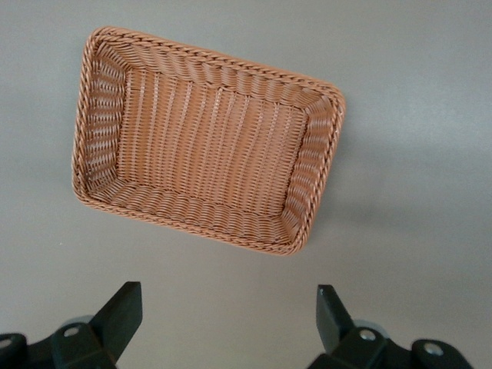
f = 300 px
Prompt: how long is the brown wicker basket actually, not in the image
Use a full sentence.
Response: At its longest, the brown wicker basket measures roughly 13.5 inches.

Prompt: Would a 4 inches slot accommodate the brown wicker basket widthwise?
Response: no

